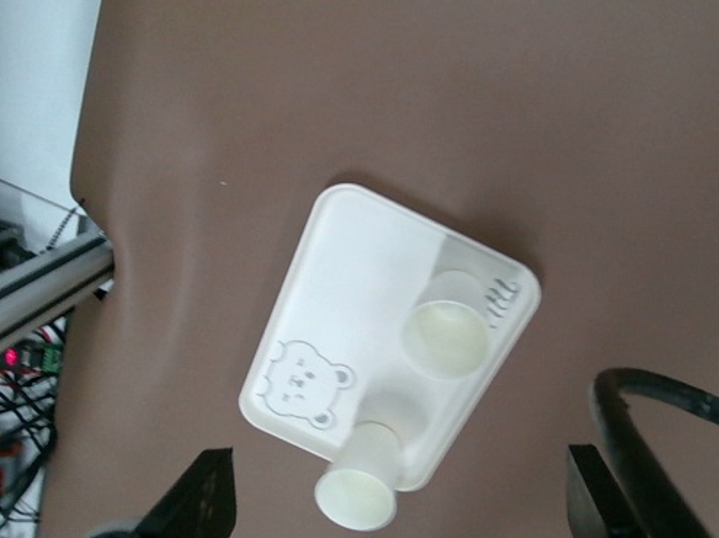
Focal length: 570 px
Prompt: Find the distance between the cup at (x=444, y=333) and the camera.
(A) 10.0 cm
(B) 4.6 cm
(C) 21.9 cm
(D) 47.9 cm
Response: D

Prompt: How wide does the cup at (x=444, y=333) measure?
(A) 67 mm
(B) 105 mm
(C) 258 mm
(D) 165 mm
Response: A

